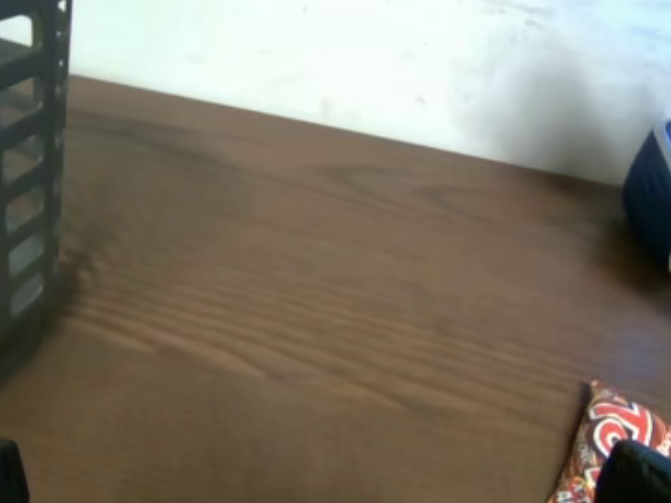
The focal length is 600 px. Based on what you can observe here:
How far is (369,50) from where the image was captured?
1.834 ft

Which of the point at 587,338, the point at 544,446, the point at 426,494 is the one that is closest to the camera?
the point at 426,494

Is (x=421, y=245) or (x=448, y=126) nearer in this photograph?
(x=421, y=245)

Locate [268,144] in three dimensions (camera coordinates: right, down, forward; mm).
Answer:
(-61, -97, 543)

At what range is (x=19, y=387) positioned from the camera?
0.278m

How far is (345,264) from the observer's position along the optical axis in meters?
0.411

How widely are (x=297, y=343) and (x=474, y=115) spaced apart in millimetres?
341

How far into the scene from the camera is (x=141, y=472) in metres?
0.254

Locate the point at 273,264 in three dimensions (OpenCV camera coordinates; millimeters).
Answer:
(-41, 9, 396)

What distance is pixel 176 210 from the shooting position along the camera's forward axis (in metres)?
0.427

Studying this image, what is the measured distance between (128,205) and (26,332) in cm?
15.5

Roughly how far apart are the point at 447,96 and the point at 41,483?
1.549 feet

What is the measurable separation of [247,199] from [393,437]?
0.228 m

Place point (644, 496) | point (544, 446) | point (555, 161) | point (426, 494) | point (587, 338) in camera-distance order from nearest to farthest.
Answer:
point (644, 496) < point (426, 494) < point (544, 446) < point (587, 338) < point (555, 161)

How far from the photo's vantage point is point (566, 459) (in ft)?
1.004

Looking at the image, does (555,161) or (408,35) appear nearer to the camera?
(408,35)

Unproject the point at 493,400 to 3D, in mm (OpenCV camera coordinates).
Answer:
(86, 82, 331)

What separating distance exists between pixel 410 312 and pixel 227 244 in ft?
0.426

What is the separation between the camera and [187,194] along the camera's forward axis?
0.449 meters

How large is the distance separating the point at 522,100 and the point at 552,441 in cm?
35.5

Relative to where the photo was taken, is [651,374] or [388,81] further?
[388,81]

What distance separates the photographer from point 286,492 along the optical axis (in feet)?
0.855

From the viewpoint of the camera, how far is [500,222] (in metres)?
0.501
